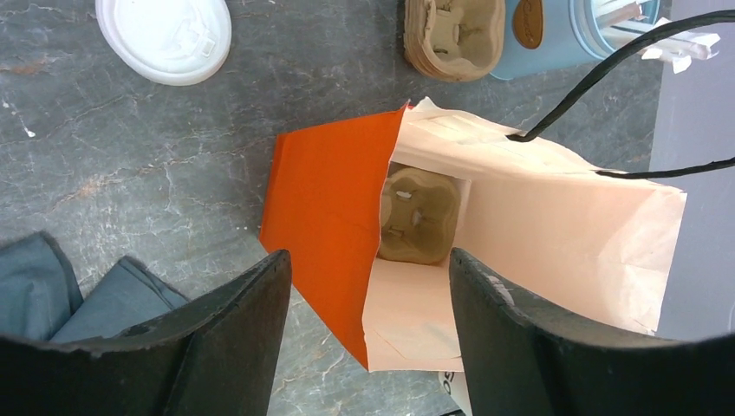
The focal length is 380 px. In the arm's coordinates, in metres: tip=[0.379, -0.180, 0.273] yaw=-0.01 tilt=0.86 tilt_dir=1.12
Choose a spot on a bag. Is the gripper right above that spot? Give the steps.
Bag: at (570, 229)
Where the gripper would land: (258, 199)
Gap right in the picture ≈ 0.211 m
Gap up in the picture ≈ -0.019 m
Picture right, in the arm's axes = (cos(yaw), sin(yaw)) = (cos(-0.01), sin(-0.01)) = (1.000, -0.010)
Picture up, in the arm's axes = (-sin(yaw), cos(yaw)) = (0.010, 1.000)
Move = gap right · picture right + gap up · picture up = 0.211 · (1.000, -0.010) + (-0.019) · (0.010, 1.000) = (0.211, -0.021) m
New position = tip + move = (0.379, -0.180) + (0.211, -0.021) = (0.590, -0.201) m
Length of the move = √(0.211² + (-0.021)²) = 0.212 m
Lined up (within 0.02 m)? 0.212 ≥ 0.02, so no
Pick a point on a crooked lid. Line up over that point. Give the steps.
Crooked lid: at (169, 35)
Where the gripper would land: (258, 199)
Gap right in the picture ≈ -0.070 m
Gap up in the picture ≈ 0.137 m
Picture right, in the arm's axes = (cos(yaw), sin(yaw)) = (cos(-0.01), sin(-0.01)) = (1.000, -0.010)
Picture up, in the arm's axes = (-sin(yaw), cos(yaw)) = (0.010, 1.000)
Move = gap right · picture right + gap up · picture up = -0.070 · (1.000, -0.010) + 0.137 · (0.010, 1.000) = (-0.069, 0.138) m
New position = tip + move = (0.379, -0.180) + (-0.069, 0.138) = (0.310, -0.042) m
Length of the move = √((-0.069)² + 0.138²) = 0.154 m
Lined up to begin with (within 0.02 m)? 0.154 ≥ 0.02, so no
